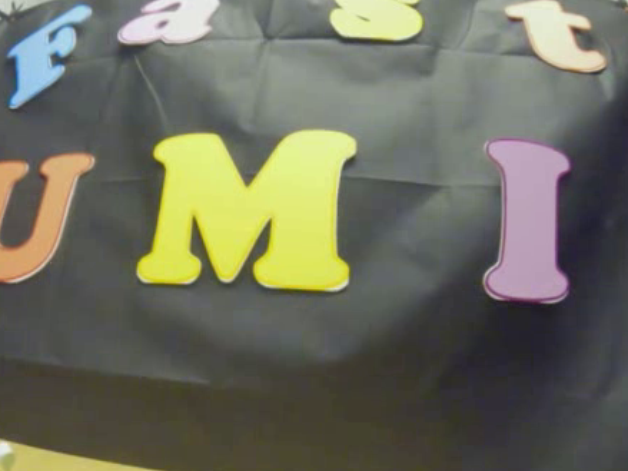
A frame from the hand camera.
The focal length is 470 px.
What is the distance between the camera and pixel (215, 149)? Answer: Approx. 0.821 m.
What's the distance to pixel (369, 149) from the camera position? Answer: Approx. 0.798 m.
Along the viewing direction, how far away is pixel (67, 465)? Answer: Approx. 0.587 m.
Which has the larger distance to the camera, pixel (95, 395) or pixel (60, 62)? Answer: Pixel (60, 62).
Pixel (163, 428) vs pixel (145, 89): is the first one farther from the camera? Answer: No.
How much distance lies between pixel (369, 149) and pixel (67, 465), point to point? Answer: Approx. 0.804 m.
